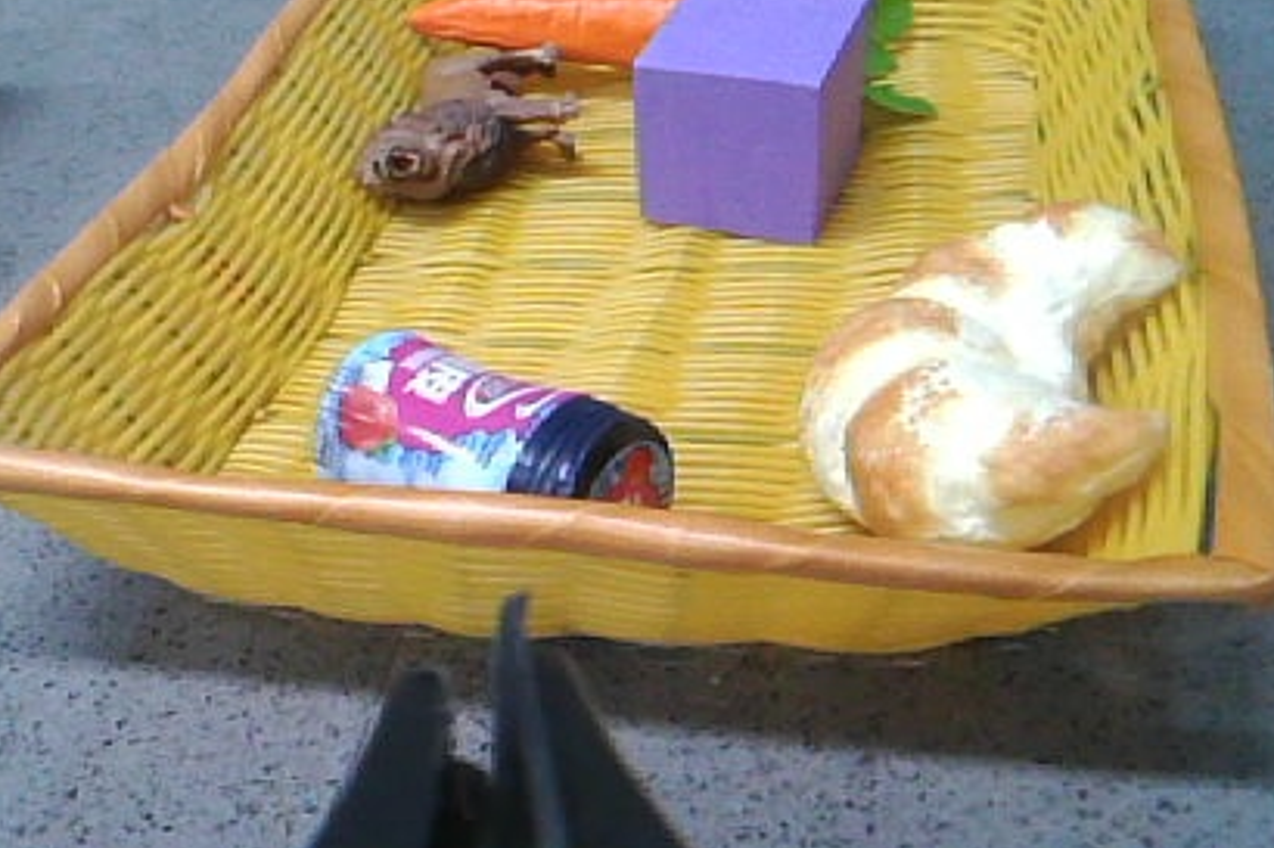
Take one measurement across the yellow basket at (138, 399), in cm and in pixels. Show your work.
Physical size ≈ 30.1 cm
Edges: (19, 292), (1251, 239)
Size in the image = √((1251 - 19)² + (292 - 239)²) = 1233 px
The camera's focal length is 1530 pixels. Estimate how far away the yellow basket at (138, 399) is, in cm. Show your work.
Depth = focal length × physical size / size in the image = 1530 × 30.1 / 1233 = 37.4 cm
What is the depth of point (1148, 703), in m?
0.329
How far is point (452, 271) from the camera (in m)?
0.507
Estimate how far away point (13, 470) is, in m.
0.328
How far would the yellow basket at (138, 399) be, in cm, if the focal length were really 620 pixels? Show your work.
Depth = focal length × physical size / size in the image = 620 × 30.1 / 1233 = 15.1 cm
